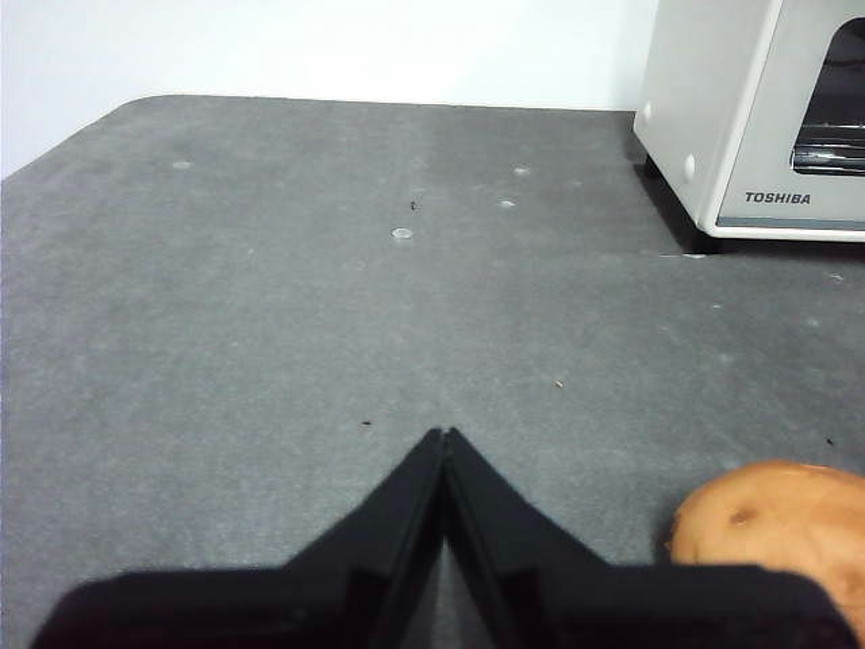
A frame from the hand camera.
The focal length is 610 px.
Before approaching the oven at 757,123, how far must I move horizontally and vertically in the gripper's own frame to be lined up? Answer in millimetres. Right by 184 mm, up by 55 mm
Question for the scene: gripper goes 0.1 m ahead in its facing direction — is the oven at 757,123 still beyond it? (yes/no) Yes
